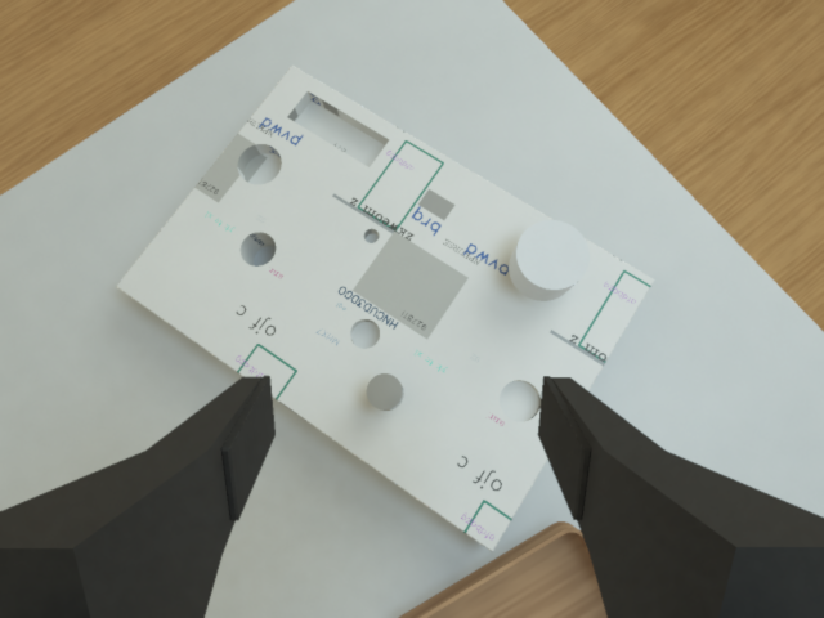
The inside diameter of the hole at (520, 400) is 1.8 cm.
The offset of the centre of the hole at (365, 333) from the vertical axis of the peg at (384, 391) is 2.9 cm.
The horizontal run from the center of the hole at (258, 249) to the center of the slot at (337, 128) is 7.2 cm.
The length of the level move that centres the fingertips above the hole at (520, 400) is 4.6 cm.
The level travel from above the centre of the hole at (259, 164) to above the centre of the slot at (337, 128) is 4.2 cm.
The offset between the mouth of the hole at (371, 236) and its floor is 0.6 cm.
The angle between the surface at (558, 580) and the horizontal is 0°.
